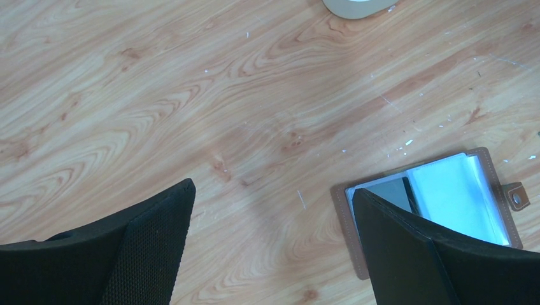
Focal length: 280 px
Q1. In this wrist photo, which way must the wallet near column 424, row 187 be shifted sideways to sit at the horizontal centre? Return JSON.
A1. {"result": "left"}

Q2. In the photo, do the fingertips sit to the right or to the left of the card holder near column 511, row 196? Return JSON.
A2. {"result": "left"}

